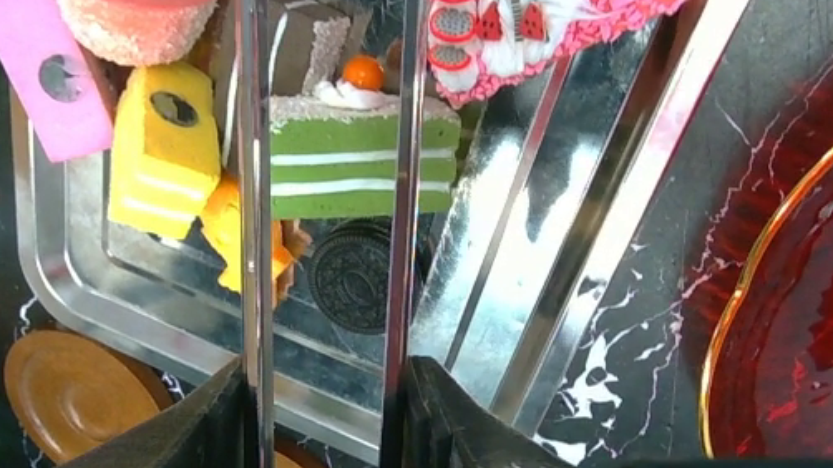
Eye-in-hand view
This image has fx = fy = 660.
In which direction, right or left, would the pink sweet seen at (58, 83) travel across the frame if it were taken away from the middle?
Left
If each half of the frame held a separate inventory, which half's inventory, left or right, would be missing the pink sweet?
Right
